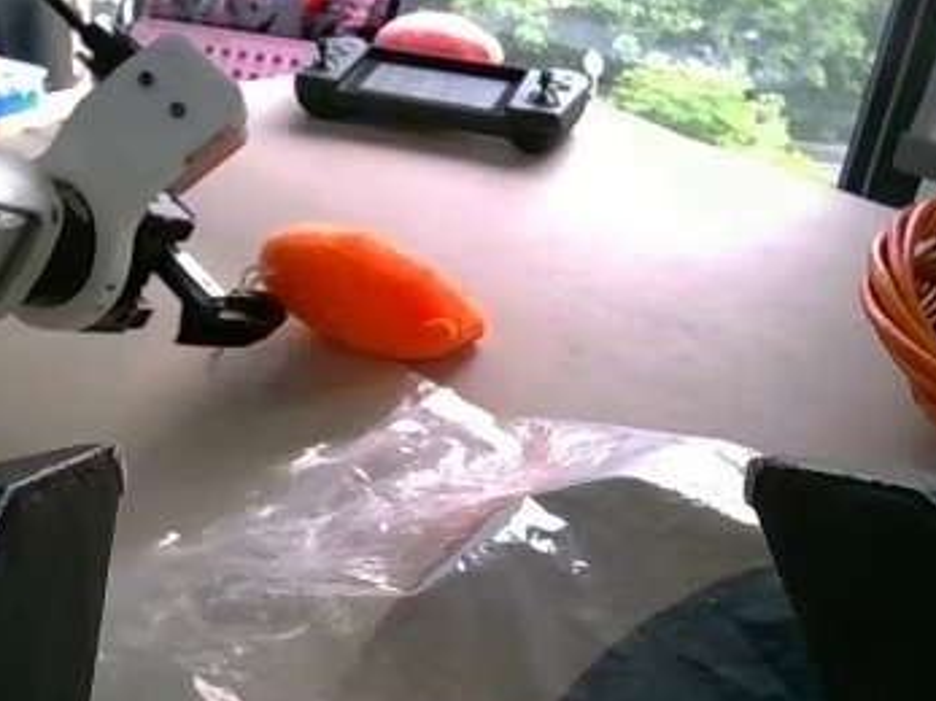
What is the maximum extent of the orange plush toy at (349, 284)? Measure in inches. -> 4 inches
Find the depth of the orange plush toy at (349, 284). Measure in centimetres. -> 46 centimetres
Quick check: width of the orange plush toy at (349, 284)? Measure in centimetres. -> 5 centimetres
